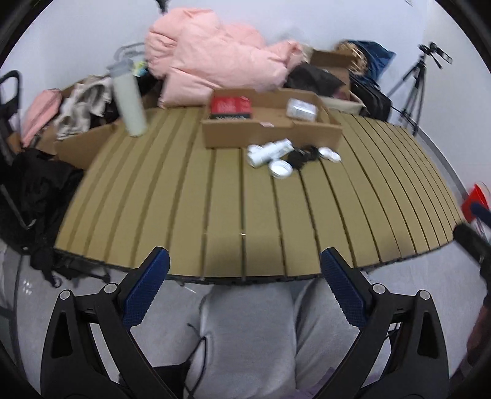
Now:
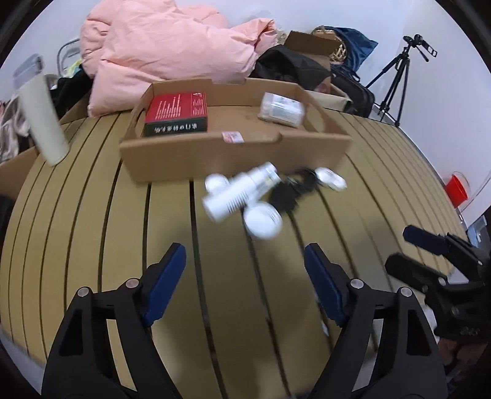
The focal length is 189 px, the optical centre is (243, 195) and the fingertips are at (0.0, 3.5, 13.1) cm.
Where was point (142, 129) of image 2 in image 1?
[209, 117]
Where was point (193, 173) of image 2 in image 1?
[240, 144]
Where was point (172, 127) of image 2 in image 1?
[229, 117]
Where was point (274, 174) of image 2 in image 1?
[290, 145]
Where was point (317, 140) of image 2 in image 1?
[317, 127]
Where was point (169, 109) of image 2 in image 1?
[226, 107]
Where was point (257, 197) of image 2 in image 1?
[278, 156]
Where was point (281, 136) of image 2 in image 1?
[294, 124]
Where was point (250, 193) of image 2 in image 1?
[274, 153]
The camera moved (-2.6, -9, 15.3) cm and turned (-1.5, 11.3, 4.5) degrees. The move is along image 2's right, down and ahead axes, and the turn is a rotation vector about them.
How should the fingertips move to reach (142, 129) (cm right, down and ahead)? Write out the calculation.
In image 1: (209, 117)
Lens distortion: too large to triangulate
Depth ≈ 25.5 cm
Right of the camera ≈ -16.0 cm
Down from the camera ≈ -10.5 cm
Offset = (right, down, depth) − fingertips = (-16.0, -10.5, 25.5) − (0.0, 3.5, 13.1) = (-16.0, -14.0, 12.4) cm
Between the fingers? no
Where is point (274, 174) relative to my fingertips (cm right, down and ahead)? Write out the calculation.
In image 1: (290, 145)
Lens distortion: too large to triangulate
Depth ≈ 22.7 cm
Right of the camera = (x − centre x) × depth ÷ focal length = (274 − 243) × 22.7 ÷ 189 = 3.7 cm
Down from the camera = (y − centre y) × depth ÷ focal length = (174 − 195) × 22.7 ÷ 189 = -2.5 cm
Offset = (right, down, depth) − fingertips = (3.7, -2.5, 22.7) − (0.0, 3.5, 13.1) = (3.7, -6.0, 9.6) cm
Between the fingers? no
